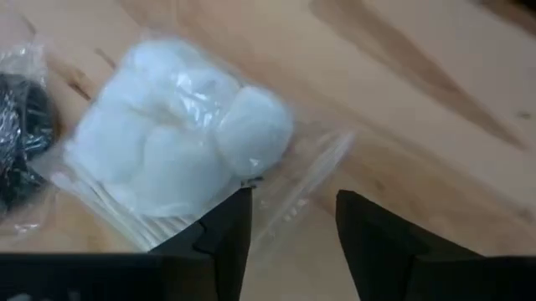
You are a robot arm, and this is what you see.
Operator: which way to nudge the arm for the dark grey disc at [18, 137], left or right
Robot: Should be left.
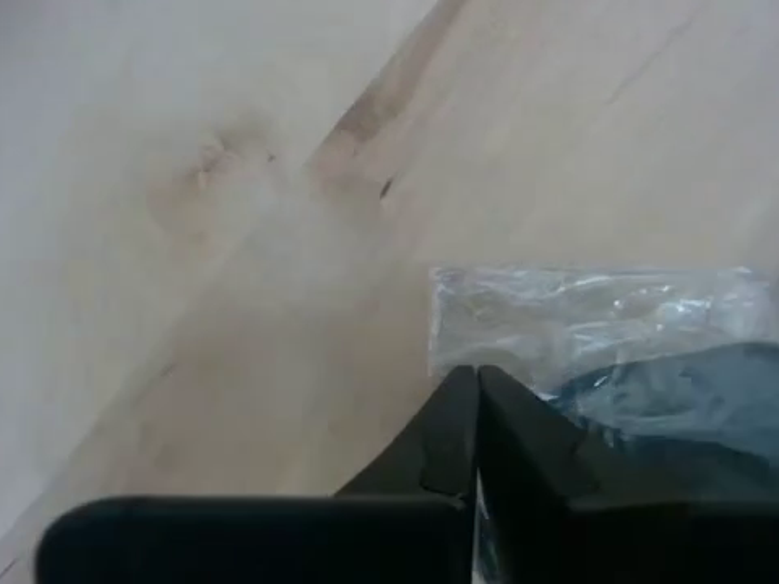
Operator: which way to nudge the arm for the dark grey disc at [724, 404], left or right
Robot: Should be right.
